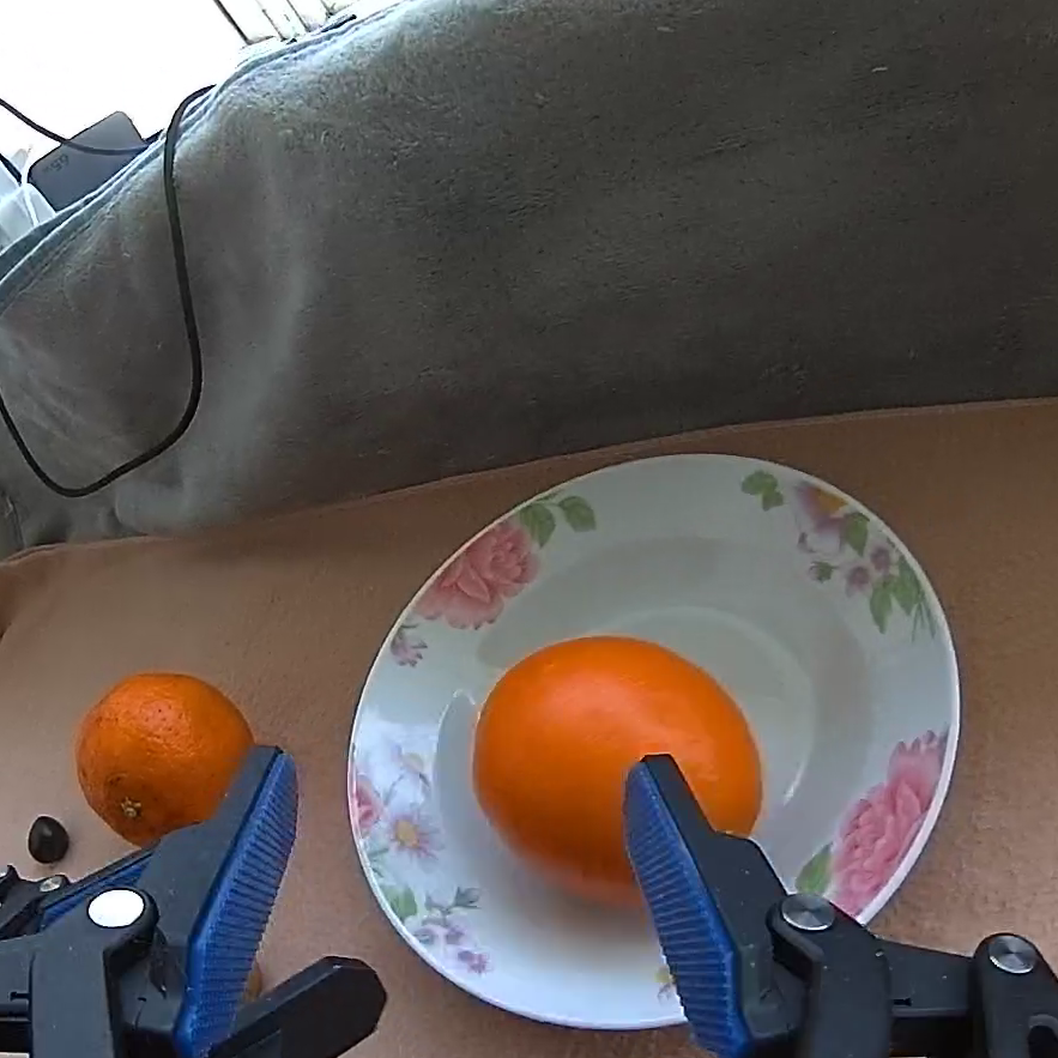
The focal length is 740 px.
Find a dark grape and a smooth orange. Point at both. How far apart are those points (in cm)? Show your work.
Dark grape: pixel (50, 835), depth ~ 31.5 cm
Smooth orange: pixel (610, 755), depth ~ 15.5 cm
Gap in the image plane ~ 25.3 cm
Depth gap = 31.5 - 15.5 = 16.0 cm
Total distance = sqrt(gap in the image plane**2 + depth gap**2) = sqrt(25.3**2 + 16.0**2) = 29.9 cm
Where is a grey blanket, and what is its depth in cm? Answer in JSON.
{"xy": [690, 185], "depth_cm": 17.4}
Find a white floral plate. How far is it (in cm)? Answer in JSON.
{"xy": [868, 590], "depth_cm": 18.2}
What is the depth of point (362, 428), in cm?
28.0
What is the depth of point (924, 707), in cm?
15.3
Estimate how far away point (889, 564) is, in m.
0.177
